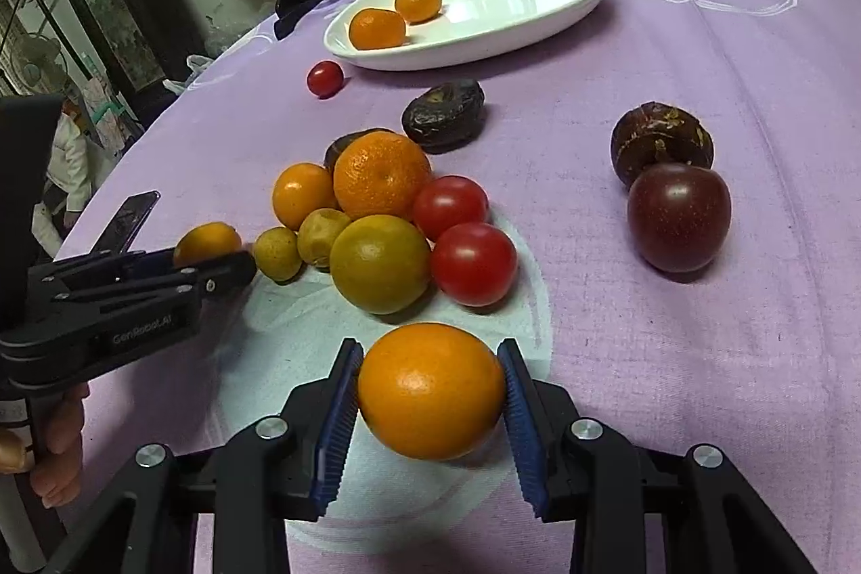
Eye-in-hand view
Turning the picture 90 degrees anticlockwise into portrait, which half would hold the purple cloth at pixel (x=738, y=352), the bottom or top?
Answer: Top.
Should the photographer's focus distance for the red tomato at pixel (x=475, y=261) be set nearer or farther compared with that for the bright orange at pixel (x=430, y=386)?
Answer: Farther.
Towing the red tomato at pixel (x=475, y=261) and the bright orange at pixel (x=430, y=386) away from the lens together, is the bright orange at pixel (x=430, y=386) the trailing one?
Answer: Yes.
